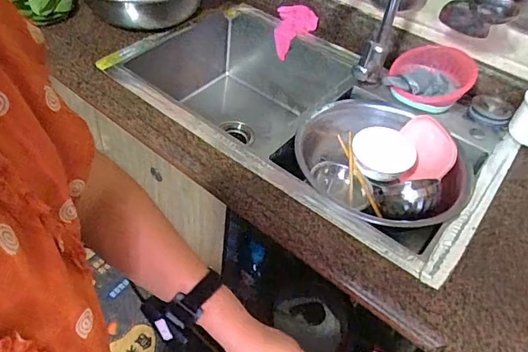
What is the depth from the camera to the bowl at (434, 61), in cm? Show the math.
Edge pixels: (388, 73), (478, 73)
Actual size across the line of sight ≈ 20.0 cm
Size in pixels = 478 - 388 = 90 px
Focal length ≈ 450 px
Distance = focal length · actual size / size in pixels = 450 · 20.0 / 90 = 100.0 cm
